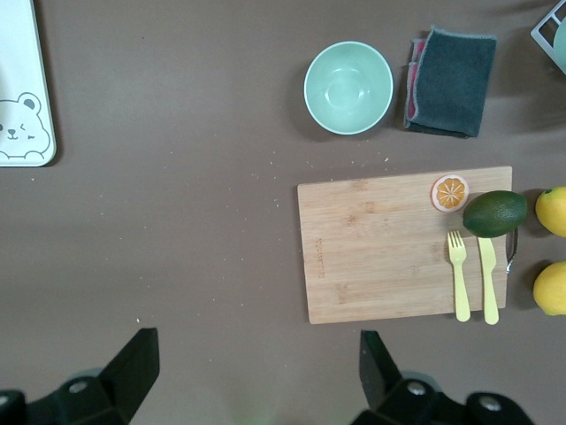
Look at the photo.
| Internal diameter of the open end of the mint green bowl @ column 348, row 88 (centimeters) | 10.7 |
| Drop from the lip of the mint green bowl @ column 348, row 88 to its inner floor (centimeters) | 3.9 |
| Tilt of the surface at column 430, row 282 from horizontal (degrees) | 1 |
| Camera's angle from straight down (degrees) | 12 |
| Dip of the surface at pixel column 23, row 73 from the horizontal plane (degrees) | 1 |
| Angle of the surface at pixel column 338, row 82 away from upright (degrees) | 78 |
